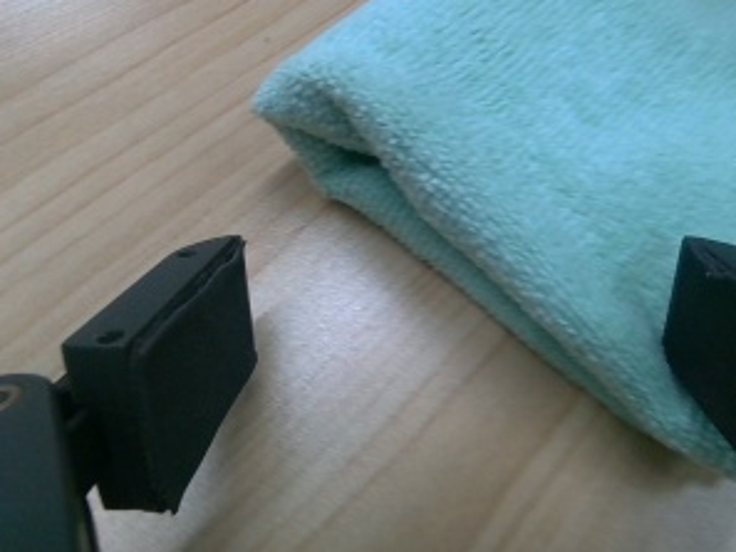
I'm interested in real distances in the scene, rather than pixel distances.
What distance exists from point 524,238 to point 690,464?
5.6cm

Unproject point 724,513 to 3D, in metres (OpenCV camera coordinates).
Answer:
(0.068, 0.046, 0.096)

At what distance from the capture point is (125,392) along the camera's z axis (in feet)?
0.221

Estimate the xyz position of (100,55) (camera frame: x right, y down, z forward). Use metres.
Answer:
(-0.066, -0.055, 0.142)

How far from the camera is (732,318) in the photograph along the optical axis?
7.4cm

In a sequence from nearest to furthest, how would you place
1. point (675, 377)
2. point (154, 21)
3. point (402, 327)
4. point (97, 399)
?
point (97, 399) < point (675, 377) < point (402, 327) < point (154, 21)

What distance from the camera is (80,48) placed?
14.3cm

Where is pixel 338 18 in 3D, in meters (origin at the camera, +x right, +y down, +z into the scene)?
(-0.008, -0.071, 0.149)

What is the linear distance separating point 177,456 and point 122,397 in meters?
0.013

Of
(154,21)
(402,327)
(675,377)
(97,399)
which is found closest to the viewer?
(97,399)

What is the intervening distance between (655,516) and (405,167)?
8.2cm

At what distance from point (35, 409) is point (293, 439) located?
0.047 metres

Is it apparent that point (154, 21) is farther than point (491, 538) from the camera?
Yes

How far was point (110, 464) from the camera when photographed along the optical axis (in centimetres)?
7.1

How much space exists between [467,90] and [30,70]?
107mm

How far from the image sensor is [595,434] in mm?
102

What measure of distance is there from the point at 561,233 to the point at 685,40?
6.5 centimetres

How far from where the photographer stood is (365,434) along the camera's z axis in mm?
103

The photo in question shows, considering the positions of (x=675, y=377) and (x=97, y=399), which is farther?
(x=675, y=377)

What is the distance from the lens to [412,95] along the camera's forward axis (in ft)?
0.352

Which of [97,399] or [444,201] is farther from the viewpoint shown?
[444,201]

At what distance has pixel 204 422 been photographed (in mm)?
82

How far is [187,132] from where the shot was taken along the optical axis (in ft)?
0.433
